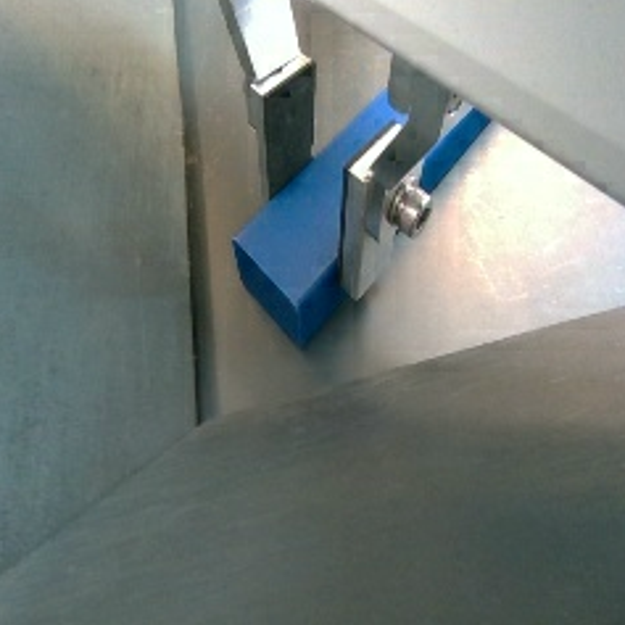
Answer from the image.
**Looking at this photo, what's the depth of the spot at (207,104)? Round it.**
0.20 meters

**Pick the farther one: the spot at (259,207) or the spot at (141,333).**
the spot at (259,207)

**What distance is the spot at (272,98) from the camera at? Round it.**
0.13 meters

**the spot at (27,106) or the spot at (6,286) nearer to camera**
the spot at (6,286)

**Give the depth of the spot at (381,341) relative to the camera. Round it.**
0.14 meters

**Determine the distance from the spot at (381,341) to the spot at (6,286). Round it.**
0.11 meters

